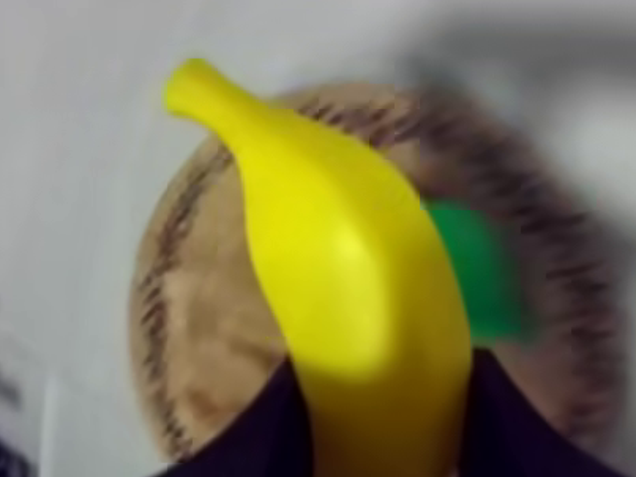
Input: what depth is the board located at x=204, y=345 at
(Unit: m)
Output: 0.392
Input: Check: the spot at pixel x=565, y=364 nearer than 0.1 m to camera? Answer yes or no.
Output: no
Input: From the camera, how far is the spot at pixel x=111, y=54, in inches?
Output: 16.7
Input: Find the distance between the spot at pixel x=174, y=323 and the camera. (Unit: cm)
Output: 39.8
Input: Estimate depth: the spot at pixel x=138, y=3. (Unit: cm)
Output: 41.3
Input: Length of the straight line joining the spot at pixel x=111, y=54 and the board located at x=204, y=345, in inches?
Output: 8.7
